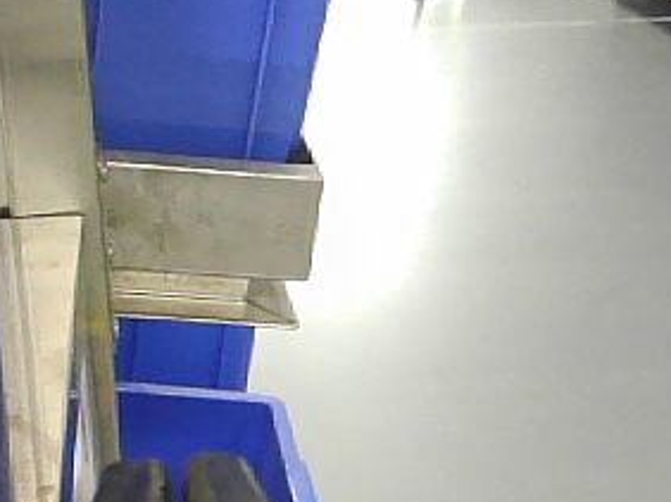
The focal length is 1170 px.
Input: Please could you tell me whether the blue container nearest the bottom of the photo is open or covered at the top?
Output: It is open at the top.
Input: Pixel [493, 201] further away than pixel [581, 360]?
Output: Yes
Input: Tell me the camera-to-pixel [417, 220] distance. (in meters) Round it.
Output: 2.8
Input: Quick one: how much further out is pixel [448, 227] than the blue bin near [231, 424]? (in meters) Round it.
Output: 1.5
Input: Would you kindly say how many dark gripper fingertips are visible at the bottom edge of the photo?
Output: Two fingertips.
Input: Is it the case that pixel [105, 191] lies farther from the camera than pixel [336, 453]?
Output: No
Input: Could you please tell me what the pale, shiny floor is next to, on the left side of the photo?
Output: The floor is next to a metal structure and blue plastic bins.
